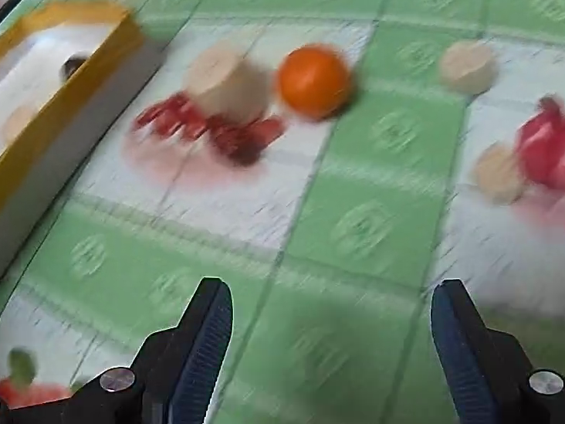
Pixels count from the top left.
width (the small orange at (314, 74)) = 0.03 metres
the small orange at (314, 74) z-depth = 0.20 metres
